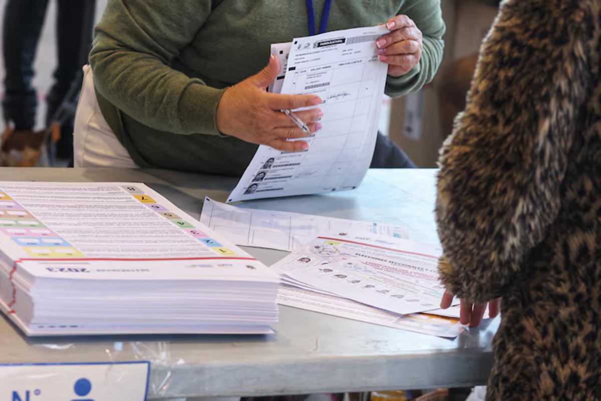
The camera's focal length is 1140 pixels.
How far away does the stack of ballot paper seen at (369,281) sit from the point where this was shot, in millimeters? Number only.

1434

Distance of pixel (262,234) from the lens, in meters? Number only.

1.579

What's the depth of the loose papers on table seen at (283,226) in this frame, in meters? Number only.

1.625

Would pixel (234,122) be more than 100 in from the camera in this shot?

Nope.

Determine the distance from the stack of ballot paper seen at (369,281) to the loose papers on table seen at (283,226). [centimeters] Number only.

23.0

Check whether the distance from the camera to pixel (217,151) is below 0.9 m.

Nope.

